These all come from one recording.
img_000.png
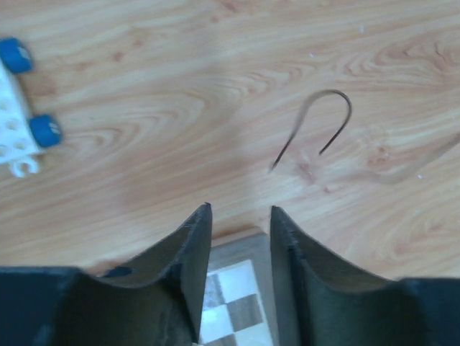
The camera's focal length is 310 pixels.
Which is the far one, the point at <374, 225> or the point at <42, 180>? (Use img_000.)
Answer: The point at <374, 225>.
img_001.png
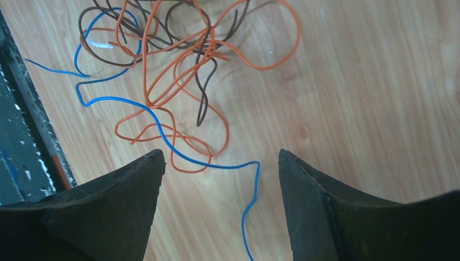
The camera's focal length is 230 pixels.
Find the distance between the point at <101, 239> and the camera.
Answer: 7.9 centimeters.
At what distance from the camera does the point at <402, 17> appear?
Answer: 13.9 centimeters.
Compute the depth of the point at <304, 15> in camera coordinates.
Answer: 15.6 centimeters.
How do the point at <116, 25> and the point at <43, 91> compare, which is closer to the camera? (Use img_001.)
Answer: The point at <116, 25>.
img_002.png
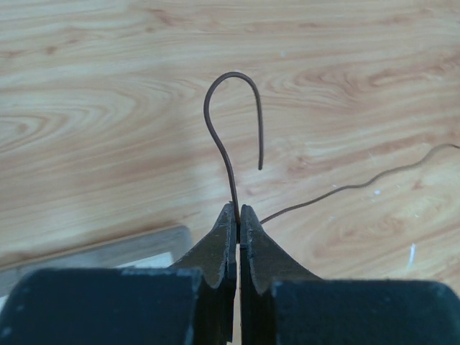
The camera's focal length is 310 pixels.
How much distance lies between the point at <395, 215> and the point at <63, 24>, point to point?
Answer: 45.3 centimeters.
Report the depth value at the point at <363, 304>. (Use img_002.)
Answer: 3.2 centimeters.
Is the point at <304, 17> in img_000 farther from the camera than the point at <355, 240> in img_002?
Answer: No.
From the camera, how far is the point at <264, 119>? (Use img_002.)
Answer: 36.4 centimeters.
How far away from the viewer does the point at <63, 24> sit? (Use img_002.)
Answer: 30.3 centimeters.
